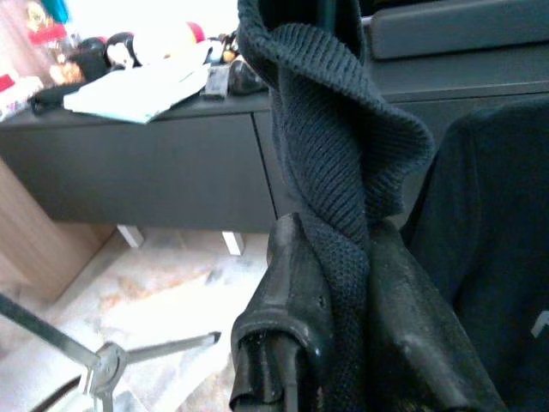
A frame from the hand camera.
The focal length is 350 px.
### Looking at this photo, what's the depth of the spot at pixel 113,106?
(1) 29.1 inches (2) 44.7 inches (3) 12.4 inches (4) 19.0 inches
(1)

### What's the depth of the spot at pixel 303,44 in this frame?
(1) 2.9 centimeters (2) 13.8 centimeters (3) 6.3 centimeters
(3)

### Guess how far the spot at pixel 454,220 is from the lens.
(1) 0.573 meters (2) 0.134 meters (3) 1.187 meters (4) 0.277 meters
(4)

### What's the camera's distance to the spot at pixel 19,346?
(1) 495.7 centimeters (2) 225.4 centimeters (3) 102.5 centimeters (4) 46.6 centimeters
(3)

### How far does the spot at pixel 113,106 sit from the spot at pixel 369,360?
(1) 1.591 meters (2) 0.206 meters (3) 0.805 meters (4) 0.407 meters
(3)

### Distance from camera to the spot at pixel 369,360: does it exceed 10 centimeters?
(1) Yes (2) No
(2)

